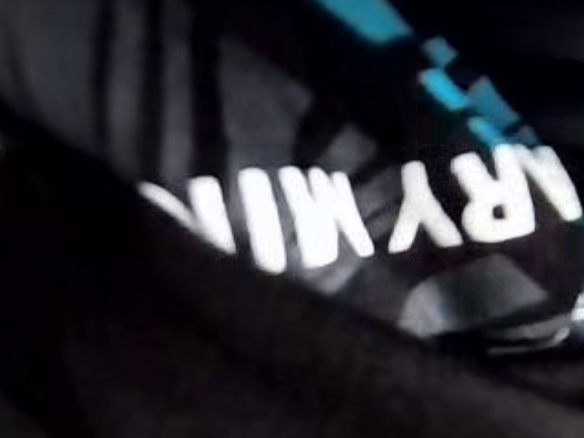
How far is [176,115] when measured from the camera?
0.071 meters

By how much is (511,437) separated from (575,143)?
3.7 cm

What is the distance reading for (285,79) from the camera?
70mm

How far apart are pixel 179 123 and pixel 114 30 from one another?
0.54 inches

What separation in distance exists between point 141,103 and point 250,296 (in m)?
0.027

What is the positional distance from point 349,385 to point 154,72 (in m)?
0.044

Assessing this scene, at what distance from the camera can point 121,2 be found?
0.073 metres

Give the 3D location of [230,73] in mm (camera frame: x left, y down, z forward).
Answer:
(7, -18, 71)

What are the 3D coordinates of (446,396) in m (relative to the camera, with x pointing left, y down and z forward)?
(-0.017, 0.019, 0.057)

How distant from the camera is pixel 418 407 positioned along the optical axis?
5.8 cm

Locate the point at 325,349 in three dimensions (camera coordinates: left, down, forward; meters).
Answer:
(-0.004, 0.015, 0.062)

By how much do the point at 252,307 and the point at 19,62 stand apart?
0.143ft

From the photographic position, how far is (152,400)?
0.065 metres

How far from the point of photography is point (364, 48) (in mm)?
69

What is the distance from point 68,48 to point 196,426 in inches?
1.91

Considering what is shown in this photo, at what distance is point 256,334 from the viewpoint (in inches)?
2.54

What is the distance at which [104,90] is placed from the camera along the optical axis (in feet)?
0.239

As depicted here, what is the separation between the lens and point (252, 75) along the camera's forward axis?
0.071 m
